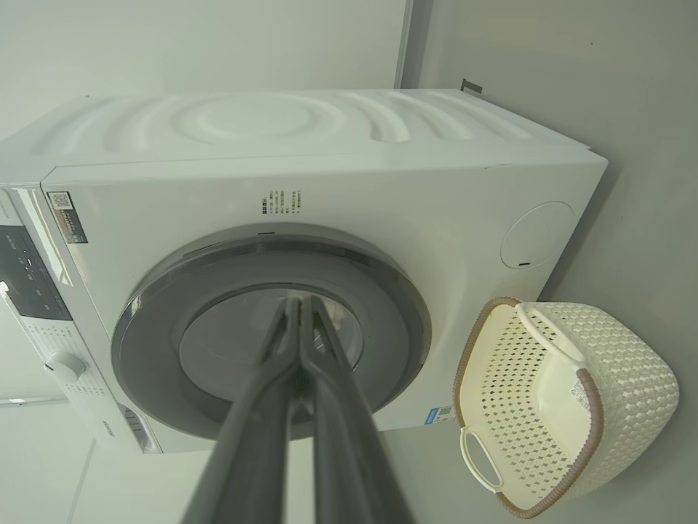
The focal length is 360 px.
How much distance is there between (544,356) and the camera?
2.038 feet

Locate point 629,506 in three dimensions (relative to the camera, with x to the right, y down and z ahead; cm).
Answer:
(36.9, 32.4, 50.2)

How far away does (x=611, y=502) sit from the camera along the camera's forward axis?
1.741 feet

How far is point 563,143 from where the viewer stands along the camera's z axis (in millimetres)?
528

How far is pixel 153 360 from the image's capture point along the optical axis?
1.574 ft

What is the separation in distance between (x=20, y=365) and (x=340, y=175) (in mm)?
1517

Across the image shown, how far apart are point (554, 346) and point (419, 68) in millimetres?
795

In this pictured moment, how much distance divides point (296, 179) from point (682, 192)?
0.429 meters

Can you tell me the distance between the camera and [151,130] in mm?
443

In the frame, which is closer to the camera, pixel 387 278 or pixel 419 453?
pixel 387 278

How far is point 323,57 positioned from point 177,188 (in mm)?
682

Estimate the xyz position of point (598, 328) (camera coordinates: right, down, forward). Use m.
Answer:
(0.309, 0.084, 0.485)

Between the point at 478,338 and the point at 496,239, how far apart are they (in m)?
0.179

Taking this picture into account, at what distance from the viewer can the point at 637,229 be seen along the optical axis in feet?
1.591

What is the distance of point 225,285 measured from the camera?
43.0 cm

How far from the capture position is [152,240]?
0.385 meters

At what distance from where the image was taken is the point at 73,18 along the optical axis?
69.4 centimetres

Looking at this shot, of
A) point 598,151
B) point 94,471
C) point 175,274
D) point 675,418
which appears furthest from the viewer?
point 94,471

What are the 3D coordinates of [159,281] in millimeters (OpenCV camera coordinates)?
(-217, 23, 382)

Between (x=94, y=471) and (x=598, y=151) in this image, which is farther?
(x=94, y=471)

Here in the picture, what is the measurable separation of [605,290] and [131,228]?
0.618 meters

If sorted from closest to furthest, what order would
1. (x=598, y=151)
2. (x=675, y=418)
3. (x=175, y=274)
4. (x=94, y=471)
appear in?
(x=175, y=274)
(x=675, y=418)
(x=598, y=151)
(x=94, y=471)

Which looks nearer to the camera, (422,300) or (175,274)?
(175,274)
